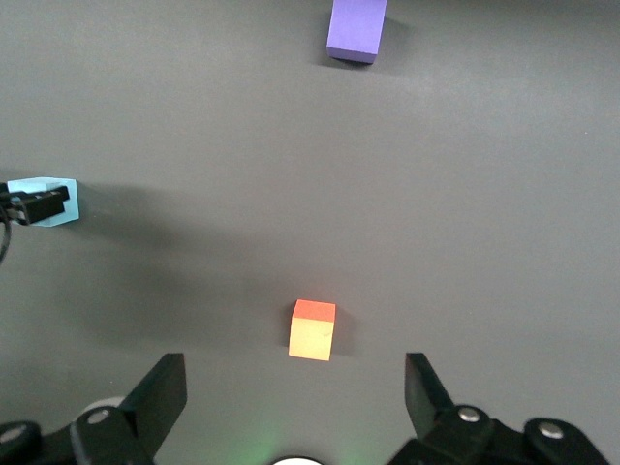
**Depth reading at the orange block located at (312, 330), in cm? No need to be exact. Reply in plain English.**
The orange block located at (312, 330) sits about 53 centimetres away.

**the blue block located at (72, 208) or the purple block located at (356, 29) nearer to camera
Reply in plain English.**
The closer one is the purple block.

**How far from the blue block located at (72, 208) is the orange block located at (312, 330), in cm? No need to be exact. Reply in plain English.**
They're about 41 centimetres apart.

